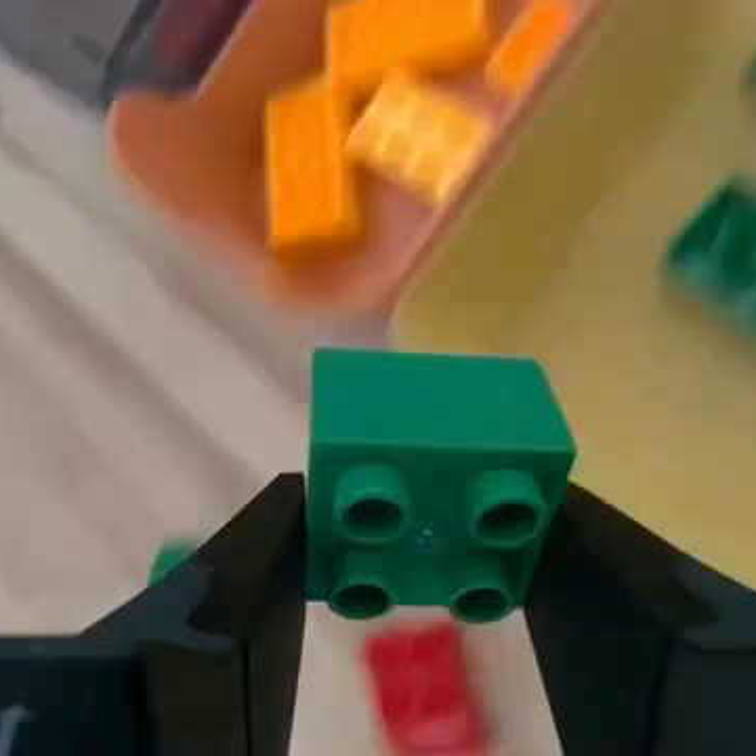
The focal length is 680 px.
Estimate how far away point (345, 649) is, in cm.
25.8
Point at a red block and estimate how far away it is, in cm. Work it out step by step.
Pixel: (412, 658)
Edges: (379, 706), (466, 684)
Size in the image = sqrt((466 - 379)^2 + (706 - 684)^2) = 90 px
Physical size: about 3.1 cm
Distance from the camera = focal length * physical size / size in the image = 680 * 3.1 / 90 = 23.4 cm
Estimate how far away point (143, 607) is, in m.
0.064
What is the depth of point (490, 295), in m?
0.231
